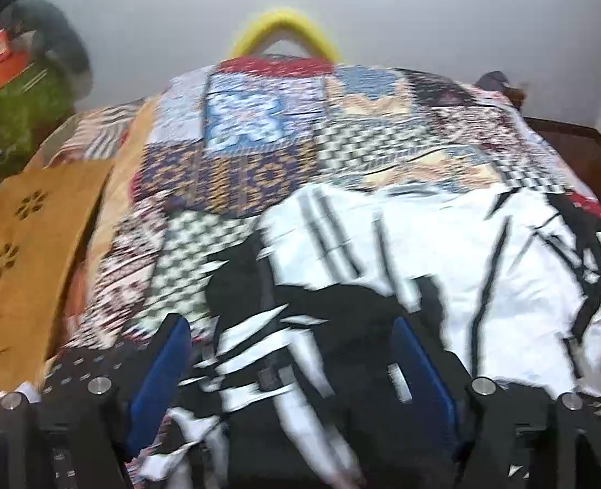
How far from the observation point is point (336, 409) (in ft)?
0.709

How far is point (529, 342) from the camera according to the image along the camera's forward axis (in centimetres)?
22.8

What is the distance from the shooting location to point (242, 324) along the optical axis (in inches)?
10.55

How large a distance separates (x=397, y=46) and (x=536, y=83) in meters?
0.900

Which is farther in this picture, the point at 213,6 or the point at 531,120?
the point at 531,120

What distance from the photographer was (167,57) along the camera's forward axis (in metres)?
1.160

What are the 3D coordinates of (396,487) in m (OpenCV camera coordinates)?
(0.062, 0.156, 0.165)

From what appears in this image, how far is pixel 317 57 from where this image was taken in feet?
4.090

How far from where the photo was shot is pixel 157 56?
45.10 inches

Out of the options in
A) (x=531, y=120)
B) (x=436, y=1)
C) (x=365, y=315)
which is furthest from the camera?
(x=531, y=120)

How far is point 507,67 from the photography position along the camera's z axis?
128.8cm

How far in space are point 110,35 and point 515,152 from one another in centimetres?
147.2

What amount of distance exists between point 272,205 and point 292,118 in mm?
169

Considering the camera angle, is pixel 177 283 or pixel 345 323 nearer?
pixel 345 323

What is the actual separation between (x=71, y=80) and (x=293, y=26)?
1021mm

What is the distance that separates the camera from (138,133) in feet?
1.734

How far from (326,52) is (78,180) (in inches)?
44.10

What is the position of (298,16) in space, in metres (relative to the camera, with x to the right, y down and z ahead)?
(-0.003, -0.904, 1.101)

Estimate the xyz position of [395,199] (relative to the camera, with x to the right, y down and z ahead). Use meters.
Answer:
(0.101, -0.047, 0.341)

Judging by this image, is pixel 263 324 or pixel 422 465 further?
pixel 263 324

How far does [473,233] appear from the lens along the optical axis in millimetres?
287

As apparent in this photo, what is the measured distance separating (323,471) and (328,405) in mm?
50

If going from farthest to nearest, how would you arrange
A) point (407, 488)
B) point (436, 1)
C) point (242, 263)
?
point (436, 1) → point (242, 263) → point (407, 488)
